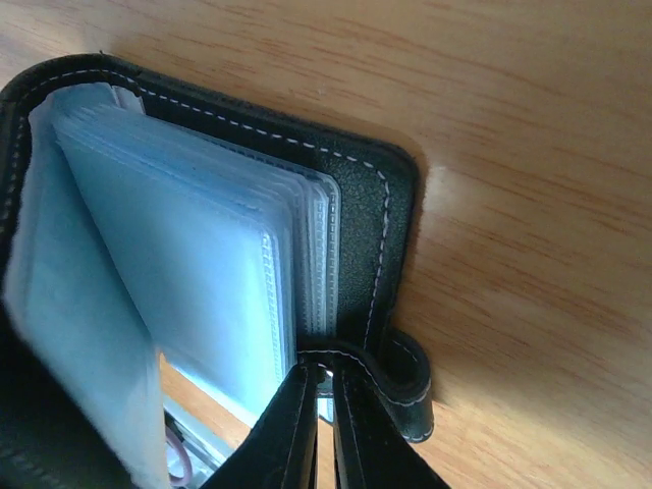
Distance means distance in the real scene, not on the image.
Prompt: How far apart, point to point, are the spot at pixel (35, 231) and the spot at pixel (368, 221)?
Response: About 6.1 centimetres.

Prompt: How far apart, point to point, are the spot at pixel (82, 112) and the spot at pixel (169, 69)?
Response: About 2.1 centimetres.

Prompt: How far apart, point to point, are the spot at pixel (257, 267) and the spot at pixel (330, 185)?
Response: About 1.9 centimetres.

